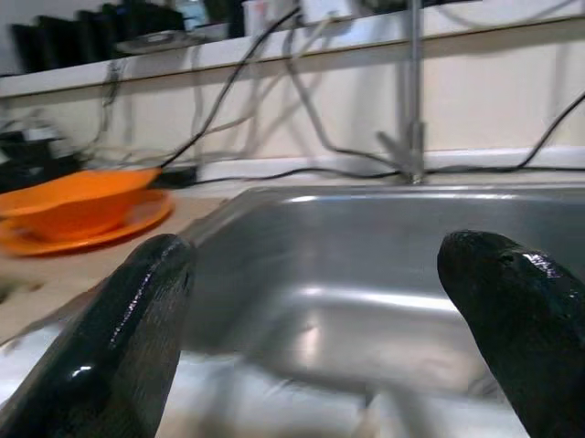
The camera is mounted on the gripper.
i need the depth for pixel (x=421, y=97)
0.558 metres.
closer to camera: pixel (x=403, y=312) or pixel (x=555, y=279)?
Pixel (x=555, y=279).
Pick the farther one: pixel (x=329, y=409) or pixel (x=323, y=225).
Pixel (x=323, y=225).
